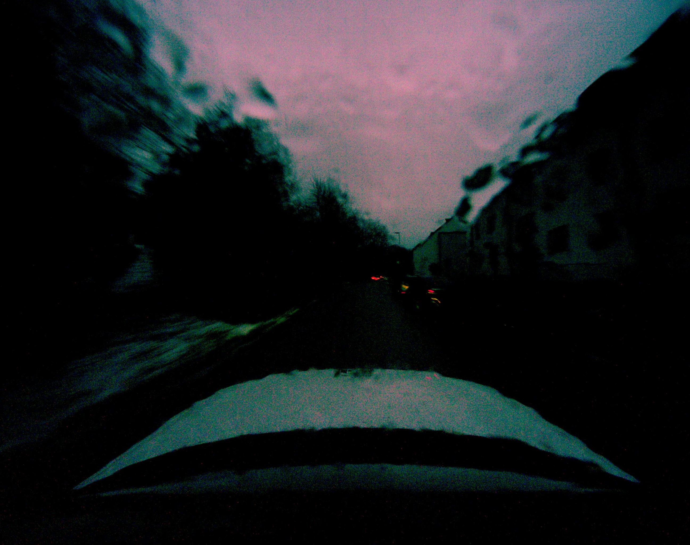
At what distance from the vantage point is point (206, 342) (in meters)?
5.28

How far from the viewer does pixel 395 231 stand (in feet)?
125

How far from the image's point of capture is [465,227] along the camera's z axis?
1555 inches

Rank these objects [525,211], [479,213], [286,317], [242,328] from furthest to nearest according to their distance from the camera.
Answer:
[479,213] > [525,211] > [286,317] > [242,328]

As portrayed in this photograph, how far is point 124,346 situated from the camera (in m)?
4.77

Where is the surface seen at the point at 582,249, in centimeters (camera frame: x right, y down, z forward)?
(1174, -108, 1303)

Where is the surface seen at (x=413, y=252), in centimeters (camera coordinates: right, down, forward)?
(1015, -293, 4117)

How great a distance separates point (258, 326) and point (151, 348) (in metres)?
2.57

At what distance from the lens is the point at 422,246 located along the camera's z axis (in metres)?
40.9

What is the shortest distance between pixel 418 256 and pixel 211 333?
3806 cm

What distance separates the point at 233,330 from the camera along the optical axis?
626cm

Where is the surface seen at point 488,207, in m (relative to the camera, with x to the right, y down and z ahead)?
(12.28, -5.52, 22.96)

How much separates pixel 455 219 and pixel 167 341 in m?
41.2

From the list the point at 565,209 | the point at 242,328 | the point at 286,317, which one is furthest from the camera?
the point at 565,209

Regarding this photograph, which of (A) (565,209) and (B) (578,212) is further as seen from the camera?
(A) (565,209)

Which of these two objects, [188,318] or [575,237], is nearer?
[188,318]

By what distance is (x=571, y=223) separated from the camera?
13641 millimetres

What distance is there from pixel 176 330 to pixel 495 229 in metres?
23.2

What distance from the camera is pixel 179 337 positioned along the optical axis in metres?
5.26

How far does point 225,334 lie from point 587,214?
54.1 ft

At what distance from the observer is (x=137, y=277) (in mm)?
12126

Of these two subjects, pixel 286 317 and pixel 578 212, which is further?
pixel 578 212

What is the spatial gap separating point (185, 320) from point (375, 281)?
61174 millimetres
